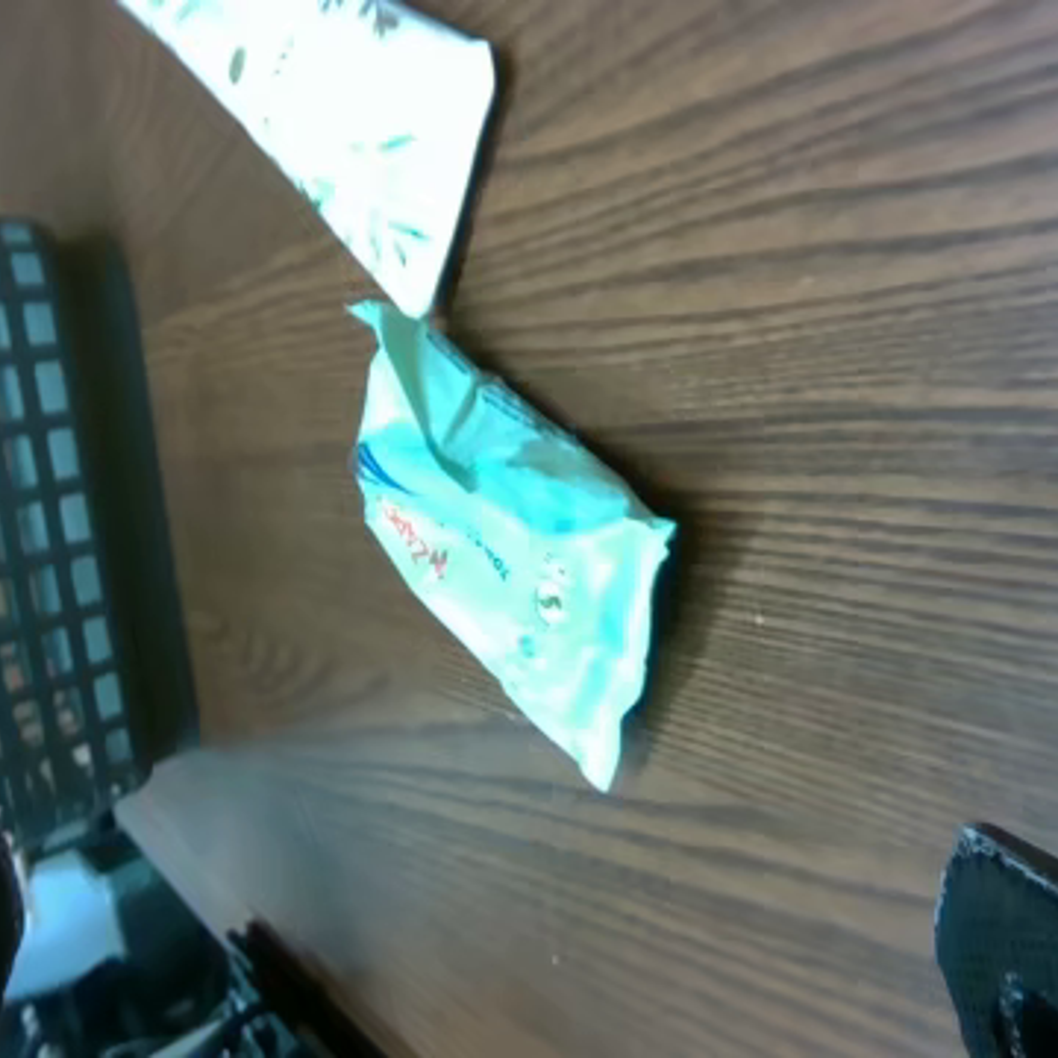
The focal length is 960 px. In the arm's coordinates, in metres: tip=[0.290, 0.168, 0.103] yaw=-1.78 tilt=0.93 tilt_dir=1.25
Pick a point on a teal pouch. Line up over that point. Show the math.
Teal pouch: pixel (518, 533)
Where the gripper would land: (1021, 599)
Gap right in the picture: about -0.102 m
Gap up in the picture: about -0.012 m (measured parallel to the ground, though from here the point appears above the landing spot)
Picture right, in the arm's axes = (cos(yaw), sin(yaw)) = (cos(-1.78), sin(-1.78)) = (-0.208, -0.978)
Picture up, in the arm's axes = (-sin(yaw), cos(yaw)) = (0.978, -0.208)
Move = gap right * picture right + gap up * picture up = -0.102 * (-0.208, -0.978) + (-0.012) * (0.978, -0.208) = (0.009, 0.102) m
Target = tip + move = (0.290, 0.168) + (0.009, 0.102) = (0.299, 0.270) m
Length of the move = sqrt(0.009^2 + 0.102^2) = 0.102 m
Lined up before the move (within 0.02 m)? 0.102 >= 0.02, so no
